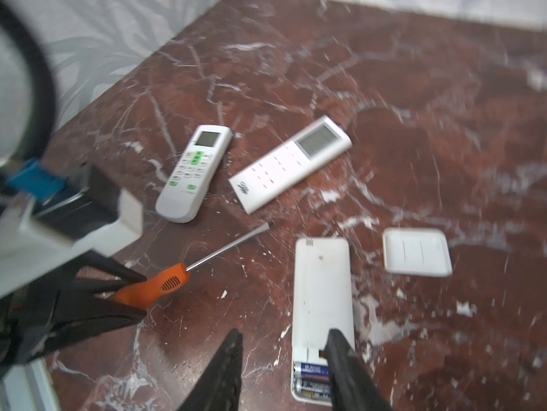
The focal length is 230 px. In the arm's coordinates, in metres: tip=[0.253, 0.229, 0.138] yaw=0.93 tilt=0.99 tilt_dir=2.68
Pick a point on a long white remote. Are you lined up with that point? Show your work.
Long white remote: at (179, 201)
Going straight down, the gripper lands at: (316, 340)
Gap right in the picture ~ -0.164 m
Gap up in the picture ~ 0.147 m
Picture right, in the arm's axes = (cos(yaw), sin(yaw)) = (cos(0.93), sin(0.93)) = (0.598, 0.802)
Picture up, in the arm's axes = (-sin(yaw), cos(yaw)) = (-0.802, 0.598)
Move = gap right * picture right + gap up * picture up = -0.164 * (0.598, 0.802) + 0.147 * (-0.802, 0.598) = (-0.216, -0.044) m
Goal = tip + move = (0.253, 0.229) + (-0.216, -0.044) = (0.037, 0.185) m
Length of the move = sqrt((-0.216)**2 + (-0.044)**2) = 0.220 m
Lined up (within 0.02 m)? 0.220 >= 0.02, so no
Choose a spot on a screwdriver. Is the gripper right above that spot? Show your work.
Screwdriver: at (138, 294)
Going straight down, the gripper lands at: (316, 340)
Gap right in the picture ~ -0.158 m
Gap up in the picture ~ 0.037 m
Picture right, in the arm's axes = (cos(yaw), sin(yaw)) = (cos(0.93), sin(0.93)) = (0.598, 0.802)
Picture up, in the arm's axes = (-sin(yaw), cos(yaw)) = (-0.802, 0.598)
Move = gap right * picture right + gap up * picture up = -0.158 * (0.598, 0.802) + 0.037 * (-0.802, 0.598) = (-0.124, -0.105) m
Goal = tip + move = (0.253, 0.229) + (-0.124, -0.105) = (0.129, 0.124) m
Length of the move = sqrt((-0.124)**2 + (-0.105)**2) = 0.162 m
Lined up (within 0.02 m)? 0.162 >= 0.02, so no
